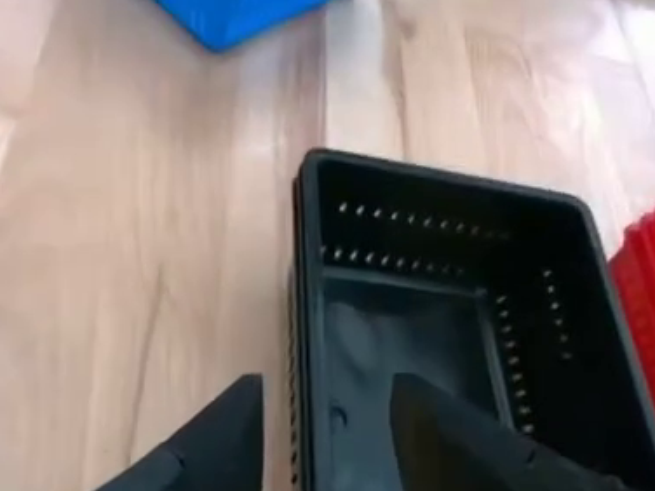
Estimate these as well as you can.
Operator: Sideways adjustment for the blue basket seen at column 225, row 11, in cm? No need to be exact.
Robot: 3cm to the left
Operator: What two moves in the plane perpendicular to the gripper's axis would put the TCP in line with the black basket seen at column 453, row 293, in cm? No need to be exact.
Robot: 7cm to the right; 3cm down
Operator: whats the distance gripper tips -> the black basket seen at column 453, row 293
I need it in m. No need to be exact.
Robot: 0.15m
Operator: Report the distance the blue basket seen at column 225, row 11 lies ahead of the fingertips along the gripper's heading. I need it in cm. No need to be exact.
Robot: 19cm
